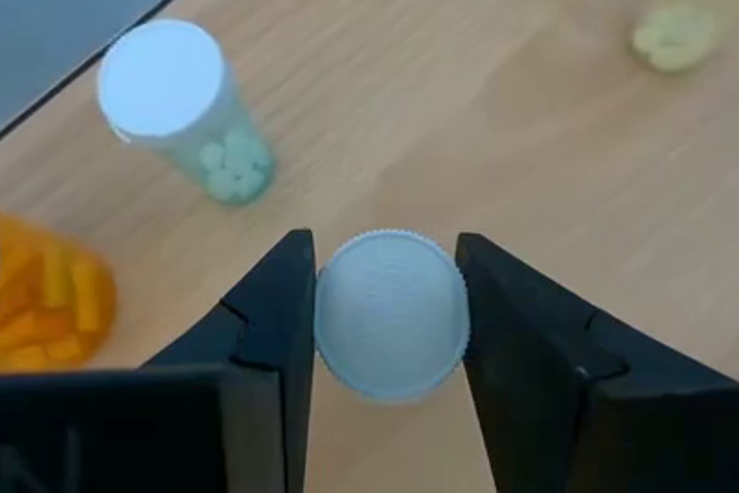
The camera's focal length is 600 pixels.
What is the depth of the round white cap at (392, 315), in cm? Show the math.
Real size ≈ 2.7 cm
Endpoints: (392, 230), (392, 401)
Apparent size = 401 - 230 = 171 px
Depth = focal length · real size / apparent size = 600 · 2.7 / 171 = 9.5 cm
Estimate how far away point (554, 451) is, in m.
0.071
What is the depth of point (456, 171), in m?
0.171
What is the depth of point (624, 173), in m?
0.166
